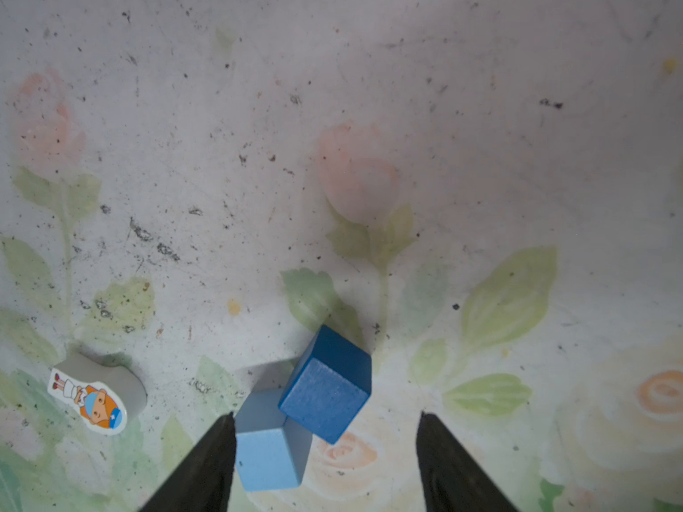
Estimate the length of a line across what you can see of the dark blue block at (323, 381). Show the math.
Actual size ~ 3.1 cm
Endpoints: (297, 364), (360, 407)
Size in the image = sqrt((360 - 297)**2 + (407 - 364)**2) = 76 px
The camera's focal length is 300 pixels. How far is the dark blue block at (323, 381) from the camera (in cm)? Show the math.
Depth = focal length * actual size / size in the image = 300 * 3.1 / 76 = 12.2 cm
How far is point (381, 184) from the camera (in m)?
0.132
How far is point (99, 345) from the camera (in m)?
0.175
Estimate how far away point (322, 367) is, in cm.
12.3
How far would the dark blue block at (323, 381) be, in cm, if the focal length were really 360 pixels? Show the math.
Depth = focal length * actual size / size in the image = 360 * 3.1 / 76 = 14.7 cm
